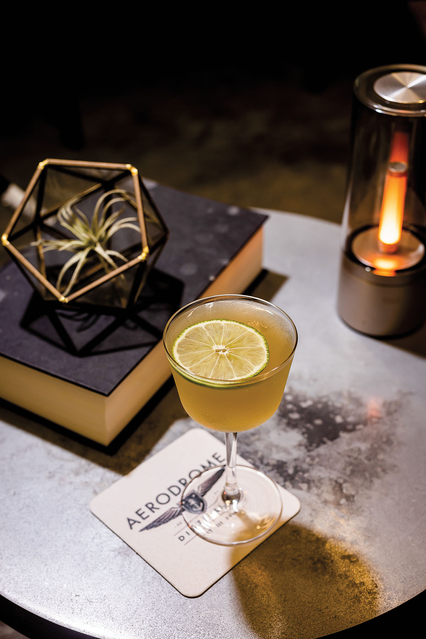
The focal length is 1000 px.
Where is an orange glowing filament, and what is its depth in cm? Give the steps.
Pixel: (394, 195)
Endpoints: (387, 252), (402, 131)
Size in pixels = sqrt((402 - 387)^2 + (252 - 131)^2) = 122 px
Real size: about 9.4 cm
Depth = focal length * real size / size in pixels = 1000 * 9.4 / 122 = 77.0 cm
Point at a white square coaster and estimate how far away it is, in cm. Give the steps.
Pixel: (172, 530)
Endpoints: (134, 470), (226, 572)
Size in pixels = sqrt((226 - 134)^2 + (572 - 470)^2) = 137 px
Real size: about 9.2 cm
Depth = focal length * real size / size in pixels = 1000 * 9.2 / 137 = 67.2 cm
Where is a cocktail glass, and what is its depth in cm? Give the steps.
Pixel: (232, 416)
Endpoints: (228, 544), (236, 295)
Size in pixels = sqrt((236 - 228)^2 + (544 - 295)^2) = 249 px
Real size: about 15.8 cm
Depth = focal length * real size / size in pixels = 1000 * 15.8 / 249 = 63.5 cm
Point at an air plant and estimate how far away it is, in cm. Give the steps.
Pixel: (89, 236)
Endpoints: (56, 287), (127, 194)
Size in pixels = sqrt((127 - 56)^2 + (287 - 194)^2) = 117 px
Real size: about 9.0 cm
Depth = focal length * real size / size in pixels = 1000 * 9.0 / 117 = 76.9 cm
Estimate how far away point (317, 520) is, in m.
0.665
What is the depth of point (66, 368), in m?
0.700
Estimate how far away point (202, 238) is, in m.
0.818
